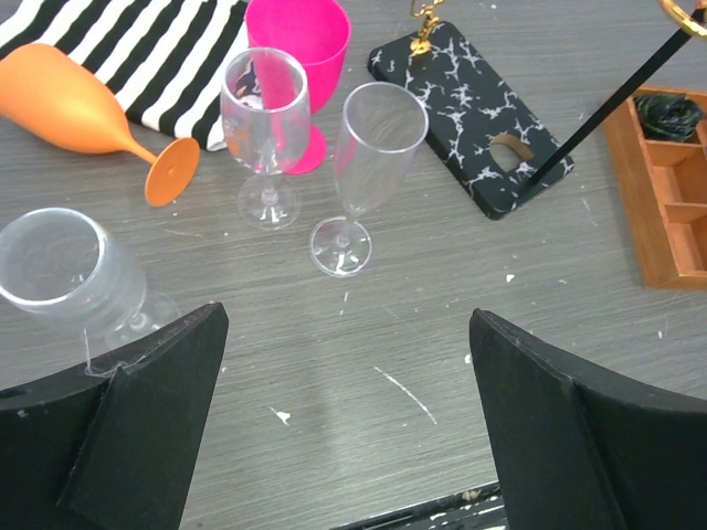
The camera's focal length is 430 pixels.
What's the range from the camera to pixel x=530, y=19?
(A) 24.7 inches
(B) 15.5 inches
A
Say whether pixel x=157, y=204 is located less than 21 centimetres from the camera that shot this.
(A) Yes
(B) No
B
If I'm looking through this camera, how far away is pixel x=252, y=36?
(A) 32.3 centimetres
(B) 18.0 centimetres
A
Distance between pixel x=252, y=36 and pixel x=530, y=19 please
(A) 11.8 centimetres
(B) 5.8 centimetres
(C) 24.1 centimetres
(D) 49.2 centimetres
D
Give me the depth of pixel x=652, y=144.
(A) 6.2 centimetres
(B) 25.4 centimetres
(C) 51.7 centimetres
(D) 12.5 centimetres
C
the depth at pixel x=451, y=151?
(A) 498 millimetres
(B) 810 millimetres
A
